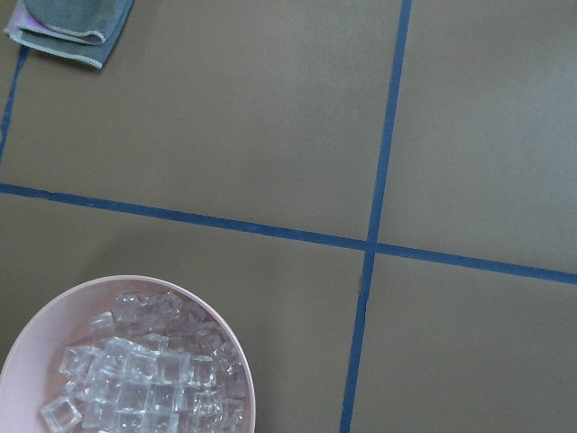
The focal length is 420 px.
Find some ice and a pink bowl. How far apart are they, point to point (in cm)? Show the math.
Ice: pixel (99, 415), depth ≈ 34.8 cm
Pink bowl: pixel (31, 379), depth ≈ 34.8 cm
Offset in the image plane ≈ 6.5 cm
Depth offset = 34.8 − 34.8 = 0.0 cm
Straight-line distance = √(offset in the image plane² + depth offset²) = √(6.5² + 0.0²) = 6.5 cm
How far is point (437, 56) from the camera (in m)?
0.440
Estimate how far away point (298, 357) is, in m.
0.408
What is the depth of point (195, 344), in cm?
37.3
